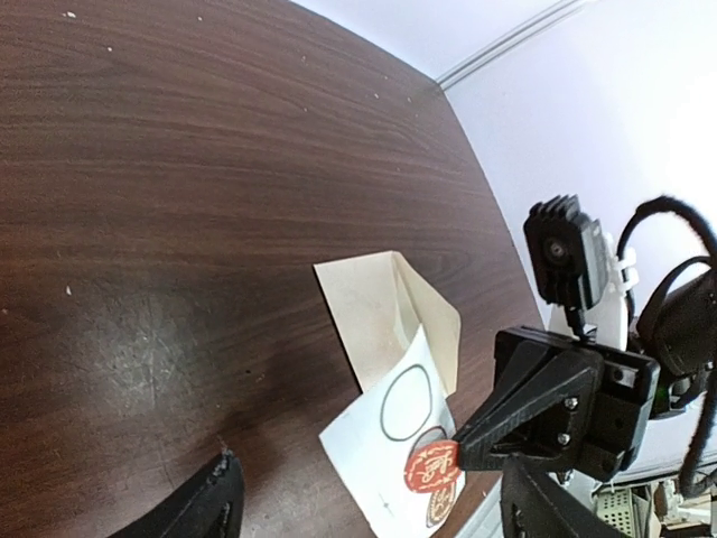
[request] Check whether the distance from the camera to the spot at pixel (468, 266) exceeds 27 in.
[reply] No.
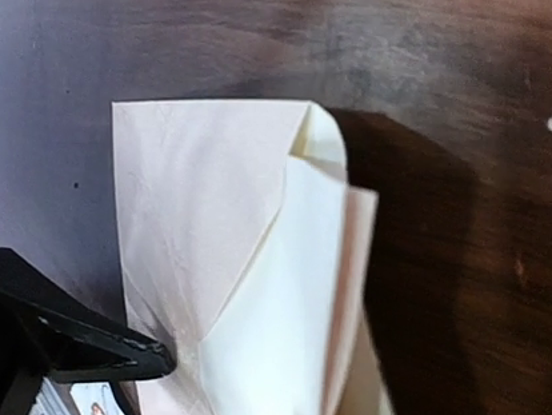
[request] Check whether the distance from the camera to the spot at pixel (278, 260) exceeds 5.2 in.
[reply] No.
